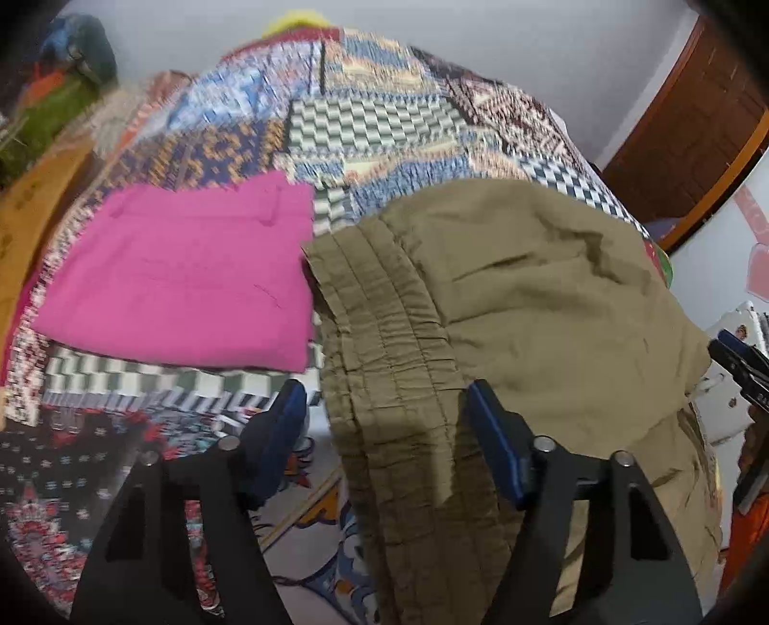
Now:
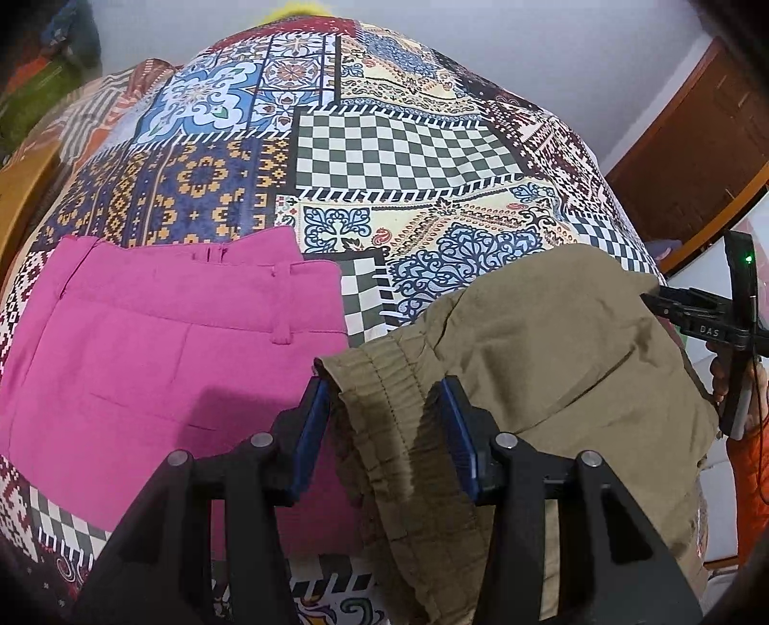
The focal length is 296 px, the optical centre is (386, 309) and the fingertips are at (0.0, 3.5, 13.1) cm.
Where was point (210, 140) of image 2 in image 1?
[227, 124]
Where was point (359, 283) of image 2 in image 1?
[330, 205]
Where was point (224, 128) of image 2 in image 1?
[237, 116]
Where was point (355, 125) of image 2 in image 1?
[336, 107]
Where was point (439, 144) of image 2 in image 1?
[403, 114]
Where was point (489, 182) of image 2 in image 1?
[439, 135]
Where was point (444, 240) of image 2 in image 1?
[397, 173]
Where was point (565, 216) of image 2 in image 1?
[508, 154]
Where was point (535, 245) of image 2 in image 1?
[461, 164]
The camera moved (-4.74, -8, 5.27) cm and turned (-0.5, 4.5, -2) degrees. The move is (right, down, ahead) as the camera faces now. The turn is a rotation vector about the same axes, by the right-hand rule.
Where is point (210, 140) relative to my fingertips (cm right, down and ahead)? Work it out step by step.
Match in image 1: (227, 124)
Lens distortion: too large to triangulate
Estimated depth ≈ 18.6 cm
Right of the camera ≈ -14.7 cm
Down from the camera ≈ -14.2 cm
Offset = (right, down, depth) - fingertips = (-14.7, -14.2, 18.6) - (0.0, 3.5, 13.1) = (-14.7, -17.7, 5.5) cm
Between the fingers? no
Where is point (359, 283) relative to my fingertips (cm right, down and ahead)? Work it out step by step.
Match in image 1: (330, 205)
Lens distortion: too large to triangulate
Estimated depth ≈ 19.1 cm
Right of the camera = (x - centre x) × depth / focal length = (359 - 386) × 19.1 / 296 = -1.7 cm
Down from the camera = (y - centre y) × depth / focal length = (283 - 309) × 19.1 / 296 = -1.7 cm
Offset = (right, down, depth) - fingertips = (-1.7, -1.7, 19.1) - (0.0, 3.5, 13.1) = (-1.7, -5.2, 6.0) cm
Between the fingers? no
